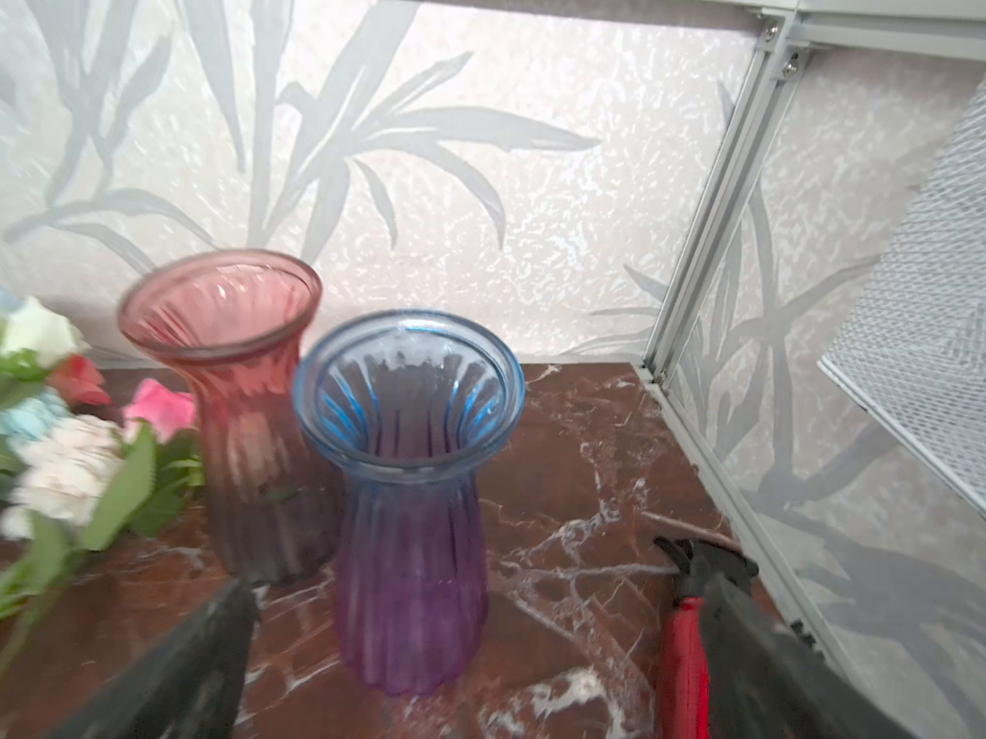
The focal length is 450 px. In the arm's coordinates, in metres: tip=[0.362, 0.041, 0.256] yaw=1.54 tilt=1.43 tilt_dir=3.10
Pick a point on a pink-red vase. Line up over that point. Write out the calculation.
Pink-red vase: pixel (219, 312)
Going straight down, the gripper lands: below the image
Gap right in the image: about -0.149 m
Gap up in the image: about 0.191 m
Image right, in the arm's axes = (cos(yaw), sin(yaw)) = (cos(1.54), sin(1.54)) = (0.031, 1.000)
Image up, in the arm's axes = (-sin(yaw), cos(yaw)) = (-1.000, 0.031)
Move = gap right * image right + gap up * image up = -0.149 * (0.031, 1.000) + 0.191 * (-1.000, 0.031) = (-0.196, -0.143) m
New position = tip + move = (0.362, 0.041) + (-0.196, -0.143) = (0.166, -0.102) m
Distance to move = sqrt((-0.196)^2 + (-0.143)^2) = 0.243 m
Lined up to begin with (within 0.02 m)? 0.243 >= 0.02, so no
